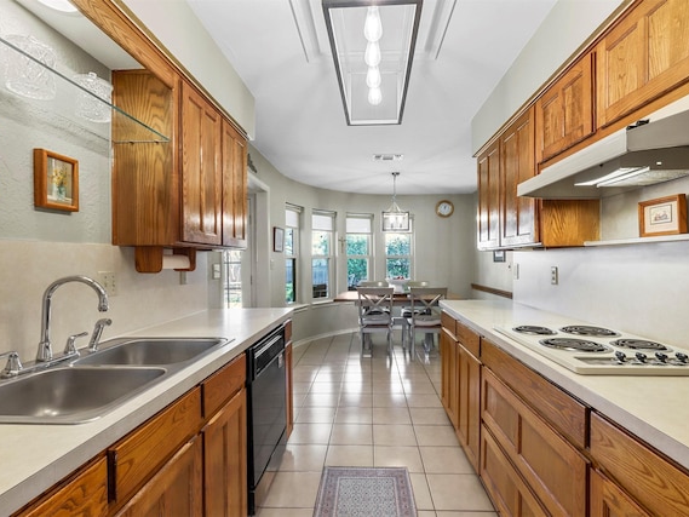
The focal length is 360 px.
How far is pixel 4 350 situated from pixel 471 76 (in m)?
2.73

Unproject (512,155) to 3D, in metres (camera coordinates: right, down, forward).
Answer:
(1.11, -0.67, 2.33)

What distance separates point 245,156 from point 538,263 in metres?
2.29

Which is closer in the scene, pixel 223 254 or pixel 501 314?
pixel 501 314

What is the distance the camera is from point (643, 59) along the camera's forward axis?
49.2 inches

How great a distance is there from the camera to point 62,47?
1441 millimetres

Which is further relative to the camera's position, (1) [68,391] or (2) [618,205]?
(2) [618,205]

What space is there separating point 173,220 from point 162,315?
0.66 metres

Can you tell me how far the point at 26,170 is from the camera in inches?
51.3

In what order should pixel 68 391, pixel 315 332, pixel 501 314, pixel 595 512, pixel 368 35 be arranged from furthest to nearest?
pixel 315 332
pixel 501 314
pixel 368 35
pixel 68 391
pixel 595 512

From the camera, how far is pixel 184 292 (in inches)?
92.9

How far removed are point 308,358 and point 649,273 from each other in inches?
148

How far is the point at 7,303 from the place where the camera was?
1.20 metres

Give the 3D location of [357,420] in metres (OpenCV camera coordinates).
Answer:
(0.11, 1.27, 2.82)

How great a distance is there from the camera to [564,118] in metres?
1.74

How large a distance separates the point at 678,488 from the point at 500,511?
1.17m

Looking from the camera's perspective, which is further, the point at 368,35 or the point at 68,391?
the point at 368,35

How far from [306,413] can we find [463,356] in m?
1.42

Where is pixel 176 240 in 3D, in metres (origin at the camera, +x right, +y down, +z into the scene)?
(-0.79, -0.09, 1.73)

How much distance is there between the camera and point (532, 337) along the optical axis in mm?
1606

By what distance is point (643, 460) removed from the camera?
79 cm

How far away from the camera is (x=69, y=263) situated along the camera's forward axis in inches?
57.2

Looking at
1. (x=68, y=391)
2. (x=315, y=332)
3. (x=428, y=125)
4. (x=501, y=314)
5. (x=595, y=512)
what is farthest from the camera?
(x=315, y=332)
